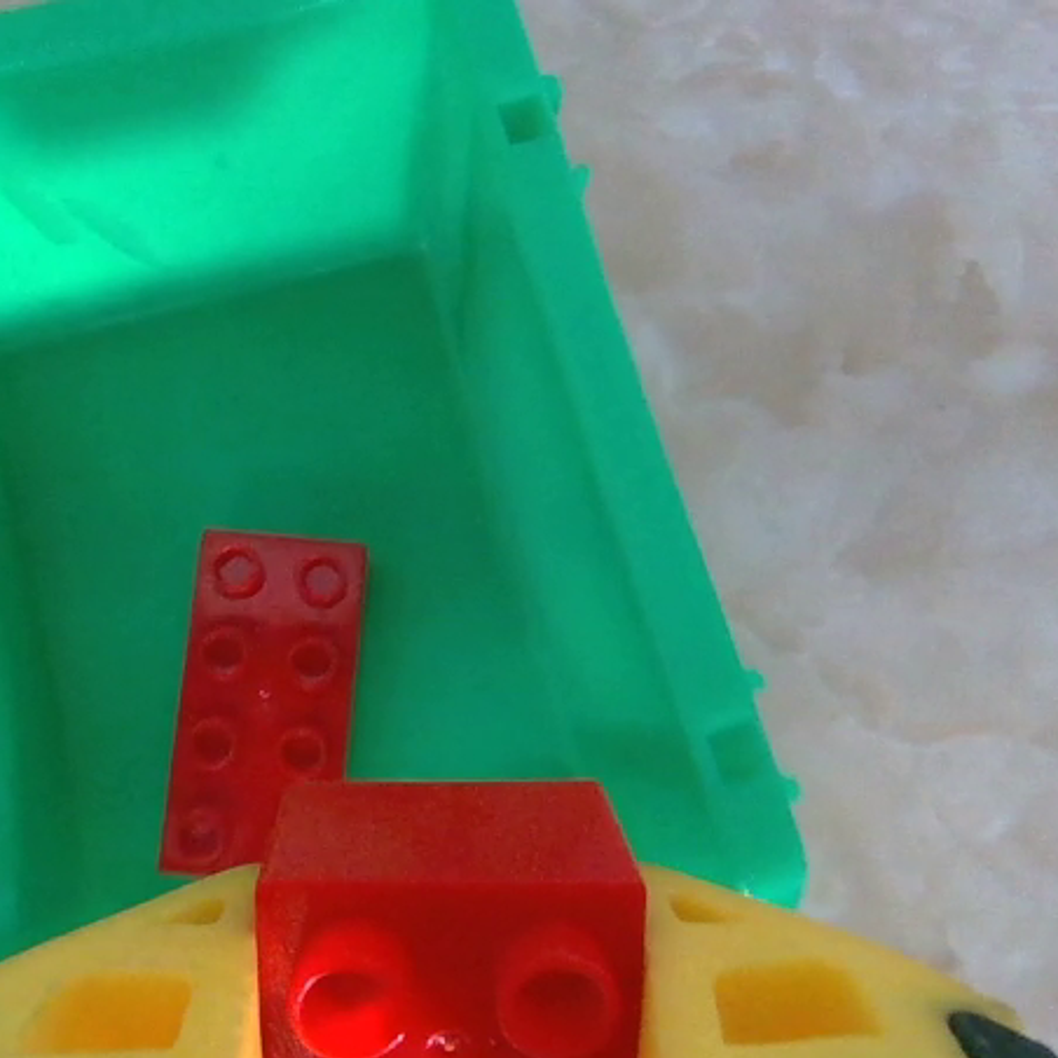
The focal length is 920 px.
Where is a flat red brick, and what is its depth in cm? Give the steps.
Position in the image: (265, 696)
Endpoints: (181, 698), (353, 718)
Size in the image = √((353 − 181)² + (718 − 698)²) = 173 px
Physical size ≈ 3.2 cm
Distance = focal length × physical size / size in the image = 920 × 3.2 / 173 = 17.0 cm
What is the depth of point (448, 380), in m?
0.198
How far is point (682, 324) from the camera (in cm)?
20.5
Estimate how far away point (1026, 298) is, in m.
0.206
